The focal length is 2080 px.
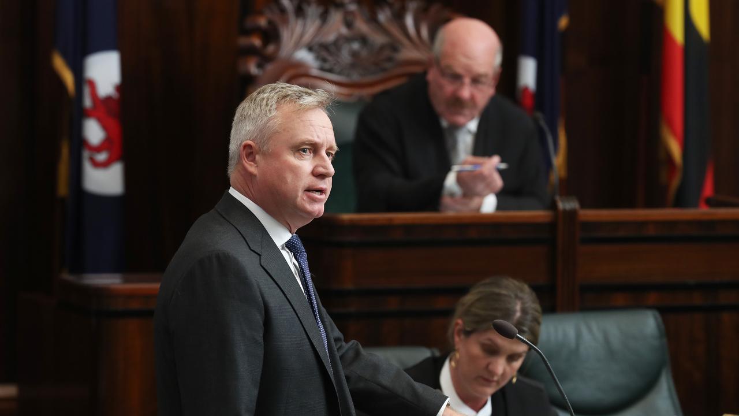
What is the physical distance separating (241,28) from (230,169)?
23.1ft

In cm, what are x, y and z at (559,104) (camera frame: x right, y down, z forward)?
(100, -54, 1088)

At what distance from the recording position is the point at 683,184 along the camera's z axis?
10.7 meters

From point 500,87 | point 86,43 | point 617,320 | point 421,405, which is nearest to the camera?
point 421,405

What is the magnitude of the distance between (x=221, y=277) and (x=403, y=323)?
4.04m

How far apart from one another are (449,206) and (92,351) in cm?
167

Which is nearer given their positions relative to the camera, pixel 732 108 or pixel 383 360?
pixel 383 360

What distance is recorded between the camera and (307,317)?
11.5ft

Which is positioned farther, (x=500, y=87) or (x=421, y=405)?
(x=500, y=87)

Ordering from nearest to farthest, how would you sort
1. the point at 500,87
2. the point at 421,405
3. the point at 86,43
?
the point at 421,405 → the point at 86,43 → the point at 500,87

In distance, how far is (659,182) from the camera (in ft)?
38.5

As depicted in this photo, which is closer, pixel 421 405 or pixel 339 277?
pixel 421 405

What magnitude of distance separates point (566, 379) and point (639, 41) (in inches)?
235

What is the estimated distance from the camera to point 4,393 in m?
9.98

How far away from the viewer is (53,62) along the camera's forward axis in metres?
9.64

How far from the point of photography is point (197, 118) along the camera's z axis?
10.8m

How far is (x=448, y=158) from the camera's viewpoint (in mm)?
8836

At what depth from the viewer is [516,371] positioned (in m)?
5.36

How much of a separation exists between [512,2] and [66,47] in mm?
2961

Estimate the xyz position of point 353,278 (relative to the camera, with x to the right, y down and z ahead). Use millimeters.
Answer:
(-55, 245, 7203)

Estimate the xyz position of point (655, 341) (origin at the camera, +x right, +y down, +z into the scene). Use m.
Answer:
(0.89, 0.41, 6.43)

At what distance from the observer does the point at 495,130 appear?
29.6ft
